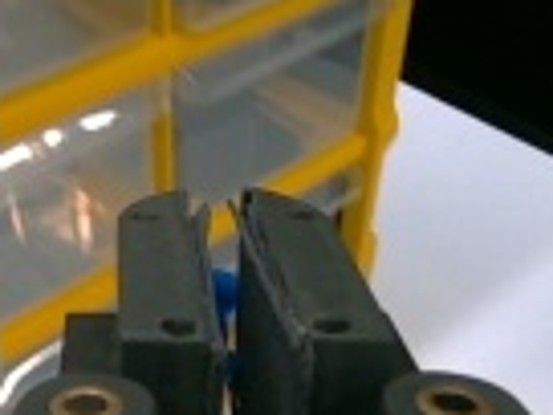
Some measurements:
Point x=124, y=54 and point x=477, y=327: how much farther off is the second one, in m? Format: JSON
Answer:
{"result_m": 0.210}
Please tell me the depth of point x=18, y=335 as seen from the camera. [m] Format: JSON
Answer:
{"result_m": 0.323}
What is the Euclidean distance between point x=18, y=335 and point x=132, y=136, in m? Format: JSON
Answer:
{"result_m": 0.087}
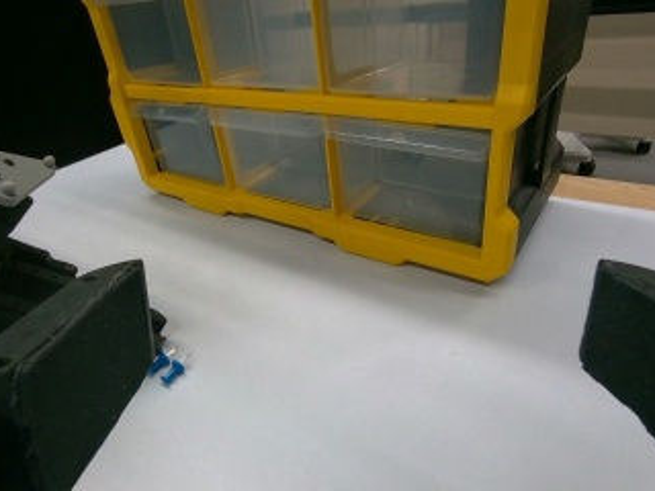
Please tell me the depth of the pushpins seen at x=170, y=367 as seen from the camera. [m] Format: JSON
Answer:
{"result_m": 0.264}
What is the Euclidean distance between the organizer seen at x=332, y=131 and the pushpins seen at x=170, y=367, in m? Format: JSON
Answer:
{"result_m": 0.185}
